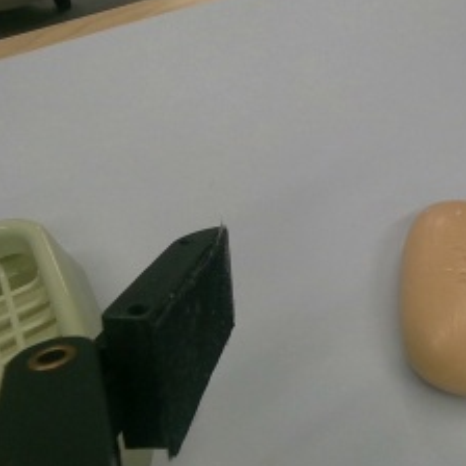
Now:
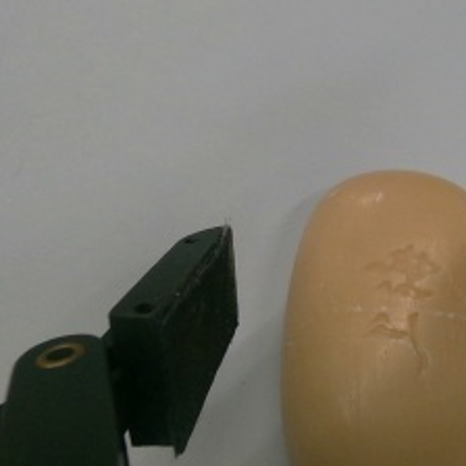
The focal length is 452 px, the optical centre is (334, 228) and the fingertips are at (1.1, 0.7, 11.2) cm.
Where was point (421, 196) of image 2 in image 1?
out of view
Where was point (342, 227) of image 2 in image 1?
[432, 231]
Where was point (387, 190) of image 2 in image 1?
[462, 209]
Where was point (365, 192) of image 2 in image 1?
[444, 212]
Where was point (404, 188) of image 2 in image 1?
out of view
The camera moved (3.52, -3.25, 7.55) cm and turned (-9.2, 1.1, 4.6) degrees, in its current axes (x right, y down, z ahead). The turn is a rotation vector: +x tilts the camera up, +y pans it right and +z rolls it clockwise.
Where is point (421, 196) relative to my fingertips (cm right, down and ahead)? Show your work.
Same point in image 1: out of view, so can't triangulate
Estimated depth ~ 12.3 cm
Right of the camera = (x - centre x) * depth / focal length = (421 - 334) * 12.3 / 452 = 2.4 cm
Down from the camera = (y - centre y) * depth / focal length = (196 - 228) * 12.3 / 452 = -0.9 cm
Offset = (right, down, depth) - fingertips = (2.4, -0.9, 12.3) - (1.1, 0.7, 11.2) = (1.3, -1.6, 1.1) cm
Between the fingers? maybe
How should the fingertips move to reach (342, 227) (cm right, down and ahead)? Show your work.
Same point in image 1: (432, 231)
Lens distortion: small
Without the rotation = (432, 231) rotated by (9.2, -1.1, -4.6) degrees = (421, 150)
Disparity in x = 421 - 342 = 79 px
Pixels from centre = 421 - 334 = 87 px
Depth = (focal length * move right - pixels from centre * move ahead) / disparity = (452 * 3.52 - 87 * 7.55) / 79 = (1591.04 - 656.85) / 79 = 934.19 / 79 = 11.8 cm
Right of the camera = (x - centre x) * depth / focal length = (342 - 334) * 11.8 / 452 = 0.2 cm
Down from the camera = (y - centre y) * depth / focal length = (227 - 228) * 11.8 / 452 = 0.0 cm
Offset = (right, down, depth) - fingertips = (0.2, 0.0, 11.8) - (1.1, 0.7, 11.2) = (-0.9, -0.7, 0.6) cm
Between the fingers? maybe
